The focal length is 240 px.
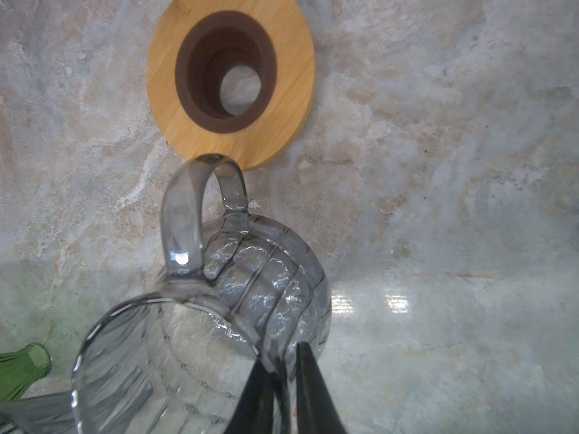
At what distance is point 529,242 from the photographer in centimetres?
14.2

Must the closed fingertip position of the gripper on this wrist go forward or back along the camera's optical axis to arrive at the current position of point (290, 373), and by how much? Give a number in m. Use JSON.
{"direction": "back", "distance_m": 0.018}

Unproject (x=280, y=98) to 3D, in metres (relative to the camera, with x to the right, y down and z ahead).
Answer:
(-0.005, -0.060, 0.133)

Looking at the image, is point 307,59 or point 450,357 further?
point 450,357

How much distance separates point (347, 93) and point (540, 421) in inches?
8.69

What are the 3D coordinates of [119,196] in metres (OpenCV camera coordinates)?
(-0.131, -0.015, 0.186)

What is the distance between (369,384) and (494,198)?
0.136 m

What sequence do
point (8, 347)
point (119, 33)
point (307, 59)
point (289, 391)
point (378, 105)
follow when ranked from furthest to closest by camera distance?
point (8, 347), point (119, 33), point (378, 105), point (307, 59), point (289, 391)

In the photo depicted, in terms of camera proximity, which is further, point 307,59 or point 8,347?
point 8,347

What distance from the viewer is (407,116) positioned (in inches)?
5.78

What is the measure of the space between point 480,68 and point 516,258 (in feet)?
0.339

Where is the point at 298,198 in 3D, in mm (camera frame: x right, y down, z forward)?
(5, -12, 163)

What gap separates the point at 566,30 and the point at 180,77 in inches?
8.21

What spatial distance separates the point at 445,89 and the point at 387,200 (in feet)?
0.220

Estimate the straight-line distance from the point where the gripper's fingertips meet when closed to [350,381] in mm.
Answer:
103

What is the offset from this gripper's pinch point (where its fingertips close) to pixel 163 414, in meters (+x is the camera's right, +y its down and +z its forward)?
(-0.052, 0.031, 0.011)

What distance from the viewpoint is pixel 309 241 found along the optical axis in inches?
6.47

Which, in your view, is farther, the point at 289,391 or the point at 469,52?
the point at 469,52

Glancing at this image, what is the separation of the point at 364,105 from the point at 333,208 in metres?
0.062

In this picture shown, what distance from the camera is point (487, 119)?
0.458ft

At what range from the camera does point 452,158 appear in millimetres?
145

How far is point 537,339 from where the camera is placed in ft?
0.480

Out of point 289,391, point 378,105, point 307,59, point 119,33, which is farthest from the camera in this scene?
point 119,33

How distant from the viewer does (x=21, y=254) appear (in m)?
0.209

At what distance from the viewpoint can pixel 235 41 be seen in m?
0.140

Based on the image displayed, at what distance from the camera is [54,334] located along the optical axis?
21.1 centimetres

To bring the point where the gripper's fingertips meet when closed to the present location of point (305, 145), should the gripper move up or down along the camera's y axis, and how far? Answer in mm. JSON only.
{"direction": "up", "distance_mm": 94}
